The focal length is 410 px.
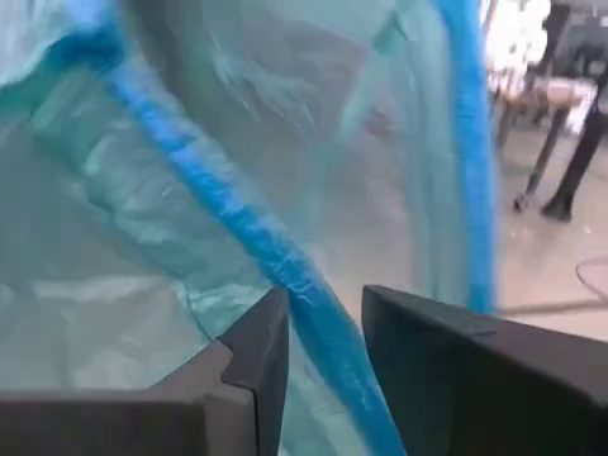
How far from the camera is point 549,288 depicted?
106.91 inches

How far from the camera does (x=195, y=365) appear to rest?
0.207 ft

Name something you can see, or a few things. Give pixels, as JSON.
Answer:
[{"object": "blue rim band", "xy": [314, 316]}]

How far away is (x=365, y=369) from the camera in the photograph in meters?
0.12

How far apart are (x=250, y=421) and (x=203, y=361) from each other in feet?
0.05

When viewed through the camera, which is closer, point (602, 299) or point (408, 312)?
point (408, 312)

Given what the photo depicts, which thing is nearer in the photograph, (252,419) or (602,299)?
(252,419)

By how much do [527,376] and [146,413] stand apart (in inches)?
1.73

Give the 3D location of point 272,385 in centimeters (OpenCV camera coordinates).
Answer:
(-0.6, 2.8, 7.3)

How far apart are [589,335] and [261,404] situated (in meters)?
2.84

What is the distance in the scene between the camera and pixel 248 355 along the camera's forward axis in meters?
0.07

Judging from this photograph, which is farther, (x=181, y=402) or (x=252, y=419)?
(x=252, y=419)

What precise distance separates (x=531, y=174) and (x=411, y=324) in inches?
173.19

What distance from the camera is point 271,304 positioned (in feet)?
0.30

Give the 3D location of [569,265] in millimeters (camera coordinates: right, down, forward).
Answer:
(1904, 270, 3013)

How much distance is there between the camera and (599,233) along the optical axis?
3.54 metres

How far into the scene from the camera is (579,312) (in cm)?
251.1

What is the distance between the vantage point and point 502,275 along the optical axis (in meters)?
2.79
